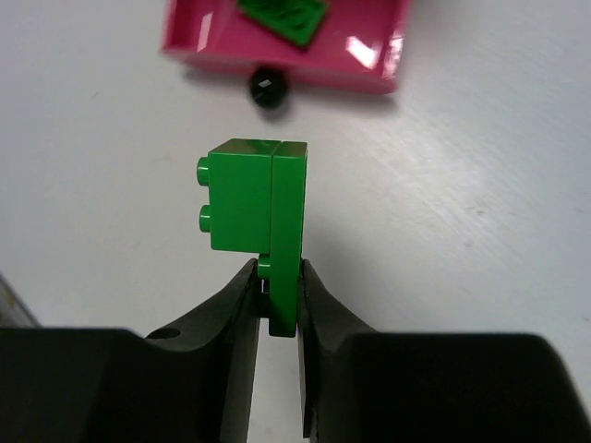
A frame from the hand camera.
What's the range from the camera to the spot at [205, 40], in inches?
11.5 inches
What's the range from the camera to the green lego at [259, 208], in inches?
4.3 inches
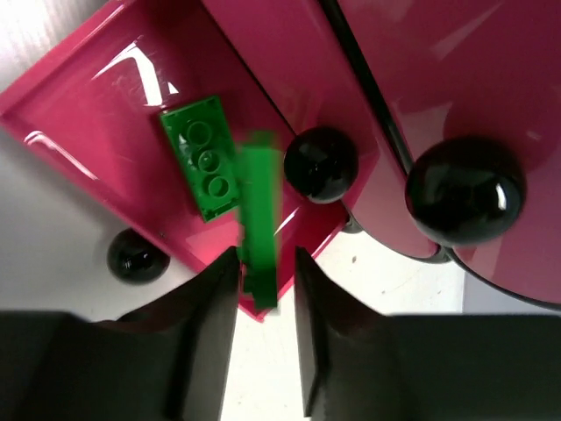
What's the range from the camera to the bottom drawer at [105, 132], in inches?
6.5 inches
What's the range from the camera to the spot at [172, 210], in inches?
7.7 inches
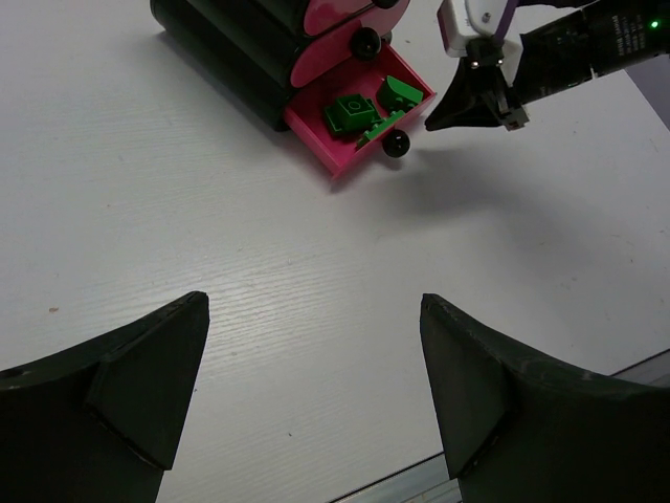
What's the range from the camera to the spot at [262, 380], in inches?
13.6 inches
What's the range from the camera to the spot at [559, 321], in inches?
17.5 inches
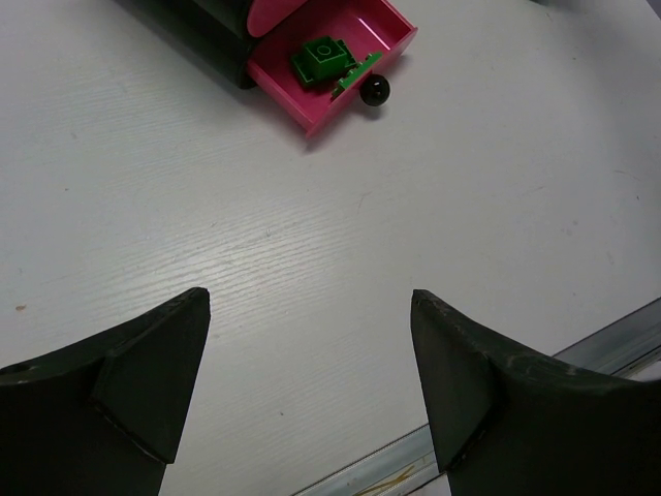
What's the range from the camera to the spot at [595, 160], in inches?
18.5 inches
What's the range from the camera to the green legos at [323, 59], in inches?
15.2 inches
